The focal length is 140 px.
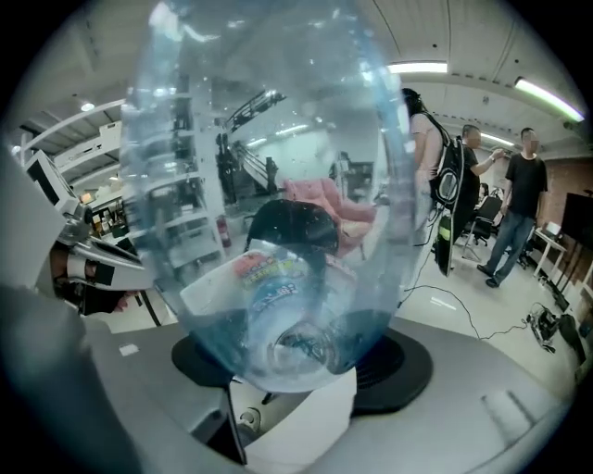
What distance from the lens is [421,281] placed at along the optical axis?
1.075m

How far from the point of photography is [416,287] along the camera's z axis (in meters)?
1.026

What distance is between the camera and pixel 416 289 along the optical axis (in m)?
1.008
